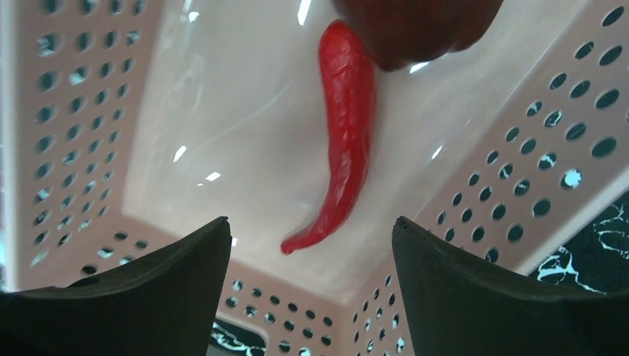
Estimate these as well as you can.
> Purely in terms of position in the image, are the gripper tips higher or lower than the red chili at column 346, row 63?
Lower.
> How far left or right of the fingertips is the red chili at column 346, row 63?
Right: 1.7 centimeters.
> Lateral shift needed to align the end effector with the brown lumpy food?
Right: 3.5 centimeters.
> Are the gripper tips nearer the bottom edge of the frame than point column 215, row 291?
No.
